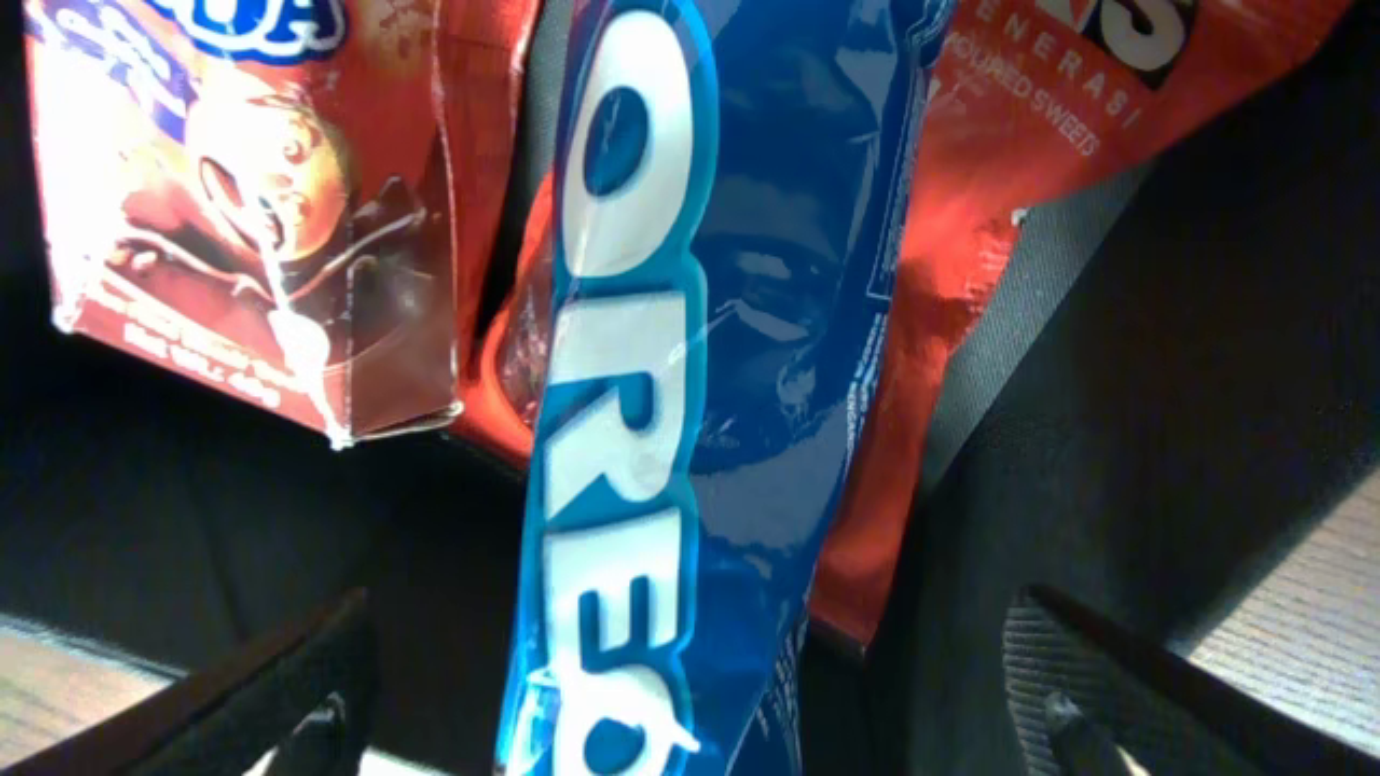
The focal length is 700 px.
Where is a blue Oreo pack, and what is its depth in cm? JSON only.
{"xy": [744, 104], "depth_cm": 6.2}
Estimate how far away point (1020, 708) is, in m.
0.088
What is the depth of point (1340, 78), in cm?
9.6
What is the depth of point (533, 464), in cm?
6.9
